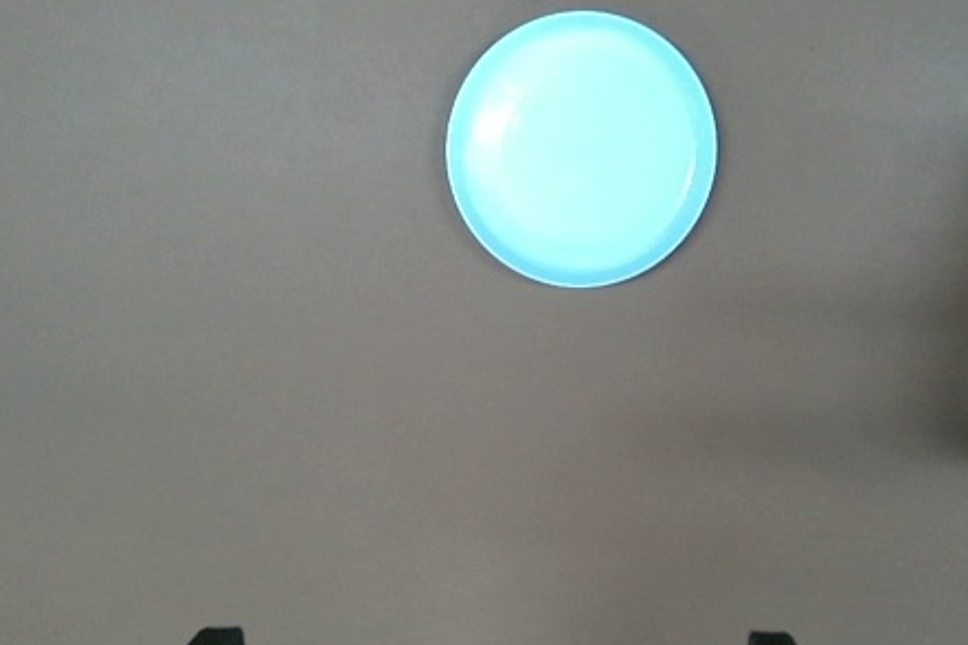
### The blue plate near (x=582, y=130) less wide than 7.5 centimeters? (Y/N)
N.

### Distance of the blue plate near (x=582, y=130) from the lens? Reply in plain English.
58.8 centimeters, roughly.

